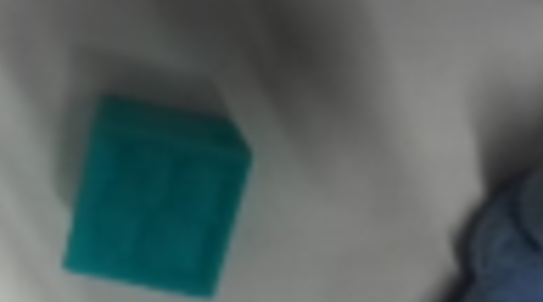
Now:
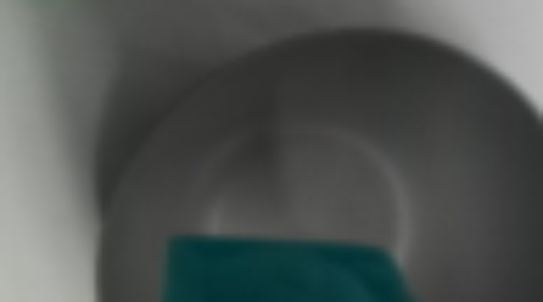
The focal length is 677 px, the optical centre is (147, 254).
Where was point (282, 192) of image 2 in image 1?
out of view
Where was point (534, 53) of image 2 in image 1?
out of view
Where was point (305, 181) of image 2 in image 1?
out of view
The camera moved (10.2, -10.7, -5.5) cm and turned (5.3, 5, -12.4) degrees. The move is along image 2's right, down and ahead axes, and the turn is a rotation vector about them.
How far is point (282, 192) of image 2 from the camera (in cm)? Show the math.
In image 1: out of view, so can't triangulate
Depth by eye ≈ 28.5 cm
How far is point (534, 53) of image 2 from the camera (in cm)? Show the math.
In image 1: out of view, so can't triangulate
Depth by eye ≈ 27.5 cm
